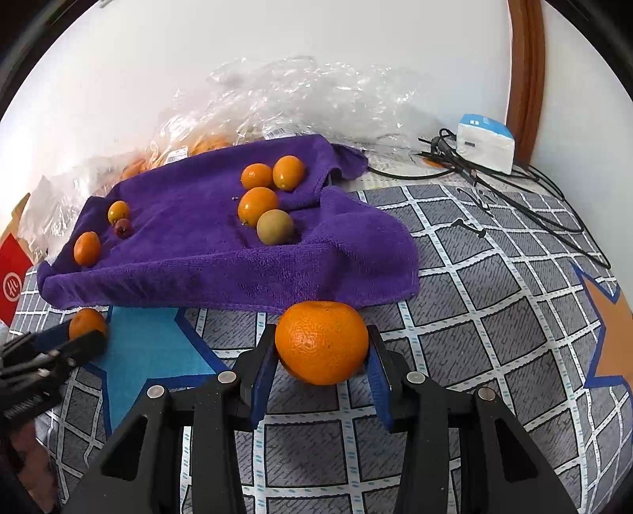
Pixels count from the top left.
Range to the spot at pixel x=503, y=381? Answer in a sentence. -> That's 9.3 cm.
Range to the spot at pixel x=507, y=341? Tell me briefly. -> Estimated at 10.7 cm.
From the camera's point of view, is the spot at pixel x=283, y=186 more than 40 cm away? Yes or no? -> No.
